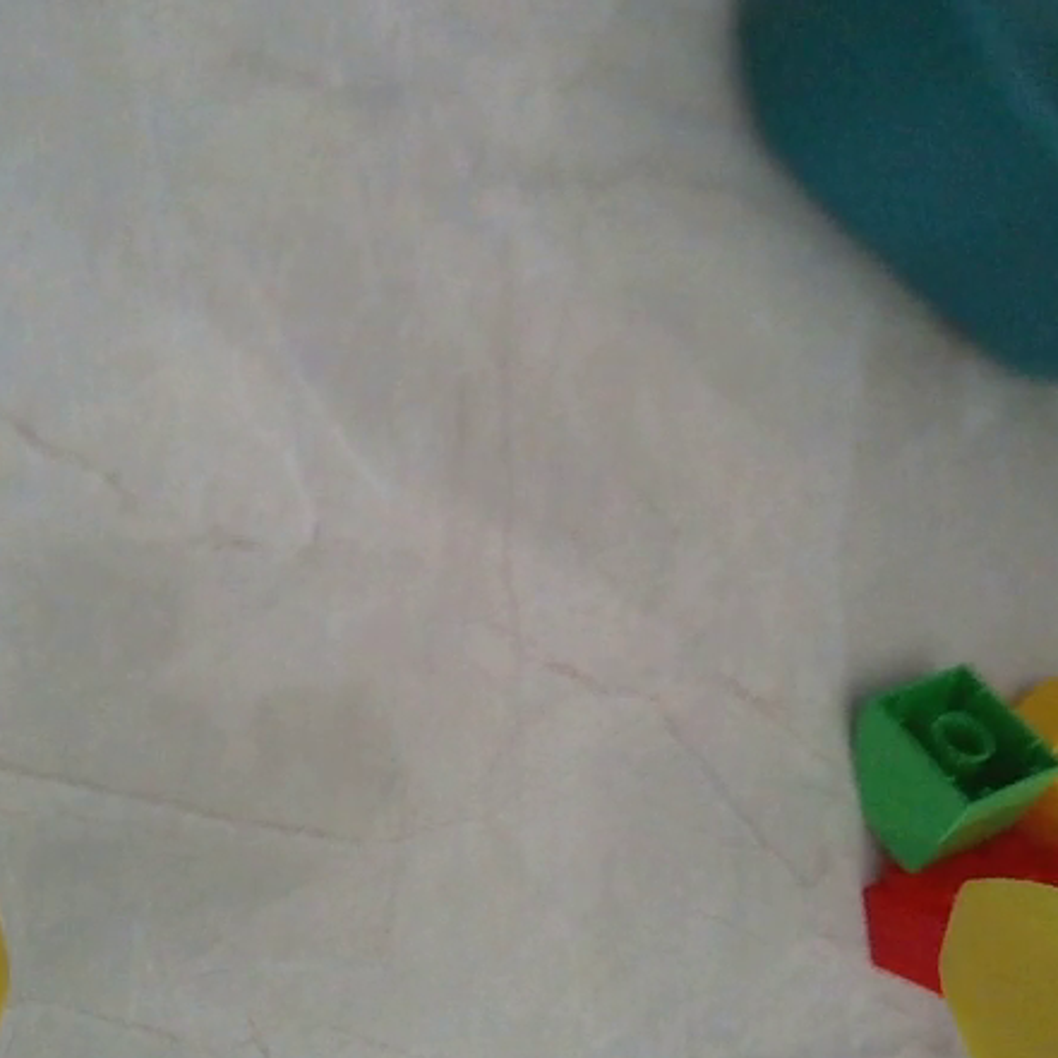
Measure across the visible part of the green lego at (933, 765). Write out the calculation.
Real span ≈ 4.0 cm
Endpoints: (862, 799), (1023, 724)
Span in pixels = √((1023 - 862)² + (799 - 724)²) = 178 px
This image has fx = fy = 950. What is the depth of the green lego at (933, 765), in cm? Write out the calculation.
Distance from the camera = focal length × real span / span in pixels = 950 × 4.0 / 178 = 21.3 cm
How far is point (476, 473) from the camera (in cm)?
19.1
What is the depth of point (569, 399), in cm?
19.9
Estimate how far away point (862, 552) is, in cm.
22.6
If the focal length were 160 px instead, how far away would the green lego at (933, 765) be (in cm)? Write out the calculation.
Distance from the camera = focal length × real span / span in pixels = 160 × 4.0 / 178 = 3.6 cm
